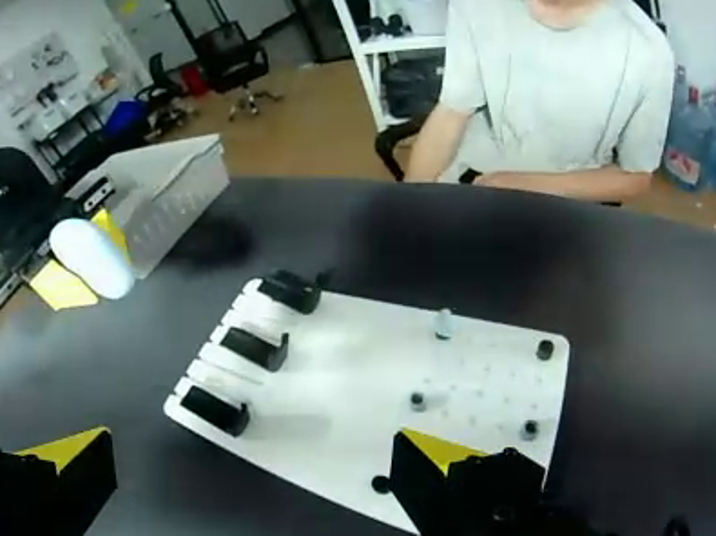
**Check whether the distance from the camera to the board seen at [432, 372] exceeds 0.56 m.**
Nope.

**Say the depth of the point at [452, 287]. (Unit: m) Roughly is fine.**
It's 0.33 m away.

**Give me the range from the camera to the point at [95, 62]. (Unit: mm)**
Its depth is about 3462 mm.

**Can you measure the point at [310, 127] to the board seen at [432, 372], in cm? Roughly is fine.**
Looks like 253 cm.

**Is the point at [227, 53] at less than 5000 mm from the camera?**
Yep.

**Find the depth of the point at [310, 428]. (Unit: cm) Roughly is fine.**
It's roughly 25 cm from the lens.

